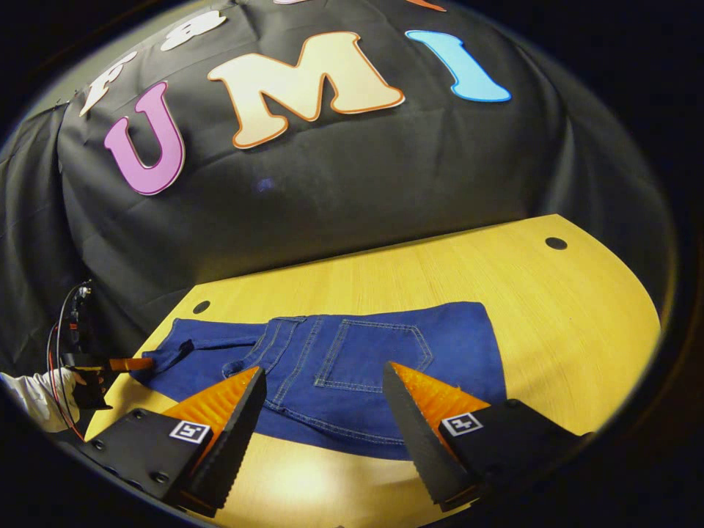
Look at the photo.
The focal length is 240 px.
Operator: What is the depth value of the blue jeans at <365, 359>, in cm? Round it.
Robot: Approximately 23 cm
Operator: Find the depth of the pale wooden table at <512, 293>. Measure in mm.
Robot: Approximately 280 mm
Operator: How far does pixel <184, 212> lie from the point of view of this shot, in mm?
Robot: Approximately 420 mm
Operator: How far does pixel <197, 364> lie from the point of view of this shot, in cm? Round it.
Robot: Approximately 28 cm
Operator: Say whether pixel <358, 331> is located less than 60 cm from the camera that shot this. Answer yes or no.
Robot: Yes
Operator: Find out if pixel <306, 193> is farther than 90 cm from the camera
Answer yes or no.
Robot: No
